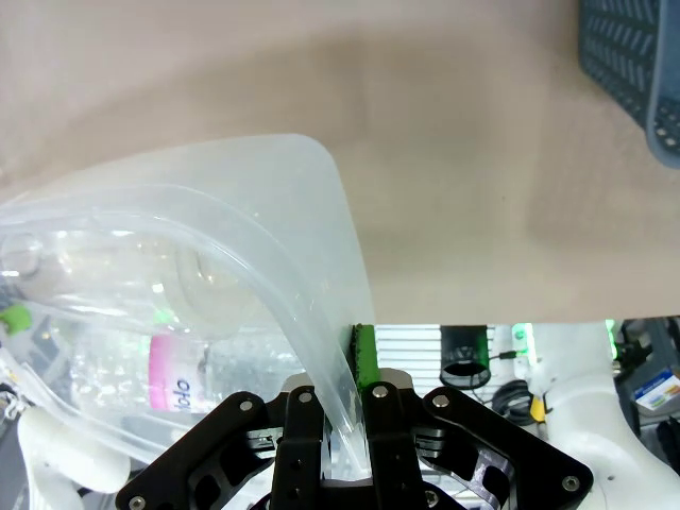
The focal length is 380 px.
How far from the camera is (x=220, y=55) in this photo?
0.264 m

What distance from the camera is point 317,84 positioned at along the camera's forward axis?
0.887 ft

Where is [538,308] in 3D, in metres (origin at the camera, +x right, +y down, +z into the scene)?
(0.213, 0.049, 0.377)

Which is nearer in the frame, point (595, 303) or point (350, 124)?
point (350, 124)

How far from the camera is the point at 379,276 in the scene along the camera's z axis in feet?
1.267

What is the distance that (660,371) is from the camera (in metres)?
1.111

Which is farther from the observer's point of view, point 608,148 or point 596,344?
point 596,344

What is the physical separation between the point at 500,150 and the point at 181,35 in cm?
27.2

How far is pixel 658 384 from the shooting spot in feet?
3.566

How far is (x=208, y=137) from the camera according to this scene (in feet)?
1.031

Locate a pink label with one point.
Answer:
(170, 371)

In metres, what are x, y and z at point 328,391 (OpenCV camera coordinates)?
(-0.003, 0.038, 0.111)

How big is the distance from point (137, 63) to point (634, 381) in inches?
71.96

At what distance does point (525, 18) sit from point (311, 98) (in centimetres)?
17.1

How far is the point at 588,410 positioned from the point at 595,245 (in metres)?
0.226

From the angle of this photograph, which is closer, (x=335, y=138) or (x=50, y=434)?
(x=335, y=138)

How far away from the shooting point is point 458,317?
1.326 ft

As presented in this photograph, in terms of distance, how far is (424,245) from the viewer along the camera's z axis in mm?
352
